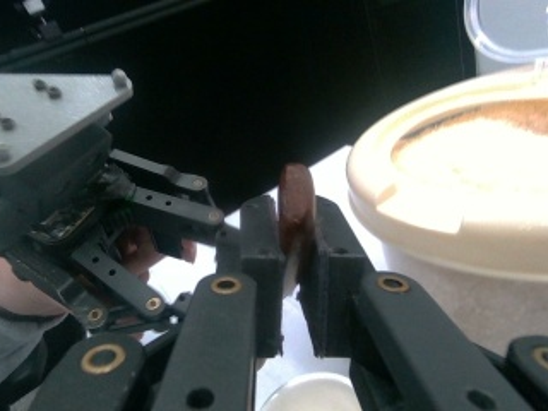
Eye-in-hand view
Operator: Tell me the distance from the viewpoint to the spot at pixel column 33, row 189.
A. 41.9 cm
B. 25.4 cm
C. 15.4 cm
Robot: C
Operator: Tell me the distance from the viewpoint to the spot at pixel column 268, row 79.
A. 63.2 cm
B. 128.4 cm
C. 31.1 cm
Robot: B
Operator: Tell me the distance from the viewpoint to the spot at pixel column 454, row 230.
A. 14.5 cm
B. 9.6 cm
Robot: A
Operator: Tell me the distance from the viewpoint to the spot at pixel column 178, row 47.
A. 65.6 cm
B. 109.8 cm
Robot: B
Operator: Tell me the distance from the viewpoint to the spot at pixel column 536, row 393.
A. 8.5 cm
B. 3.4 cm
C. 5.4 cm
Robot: C
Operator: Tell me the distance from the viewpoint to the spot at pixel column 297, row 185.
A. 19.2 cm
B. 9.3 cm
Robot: B
